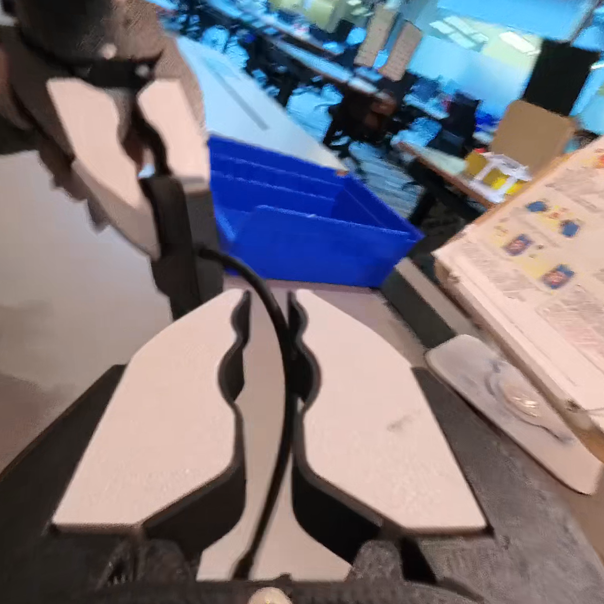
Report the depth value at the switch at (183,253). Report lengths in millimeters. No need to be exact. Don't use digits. one hundred ninety-two millimetres
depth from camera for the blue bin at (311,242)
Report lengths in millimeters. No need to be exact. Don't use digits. five hundred thirty-nine millimetres
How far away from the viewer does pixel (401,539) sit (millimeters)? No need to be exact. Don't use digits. sixty-three millimetres
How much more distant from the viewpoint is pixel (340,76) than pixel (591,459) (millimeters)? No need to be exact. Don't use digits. two thousand seven hundred fifty-two millimetres
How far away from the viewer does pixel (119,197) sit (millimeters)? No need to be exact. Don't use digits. one hundred ninety millimetres
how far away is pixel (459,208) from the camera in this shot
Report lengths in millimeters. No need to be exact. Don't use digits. two thousand one hundred eighty-eight millimetres
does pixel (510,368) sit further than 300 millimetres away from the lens yes
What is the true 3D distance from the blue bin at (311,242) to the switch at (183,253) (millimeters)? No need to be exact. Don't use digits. three hundred fifty-seven millimetres
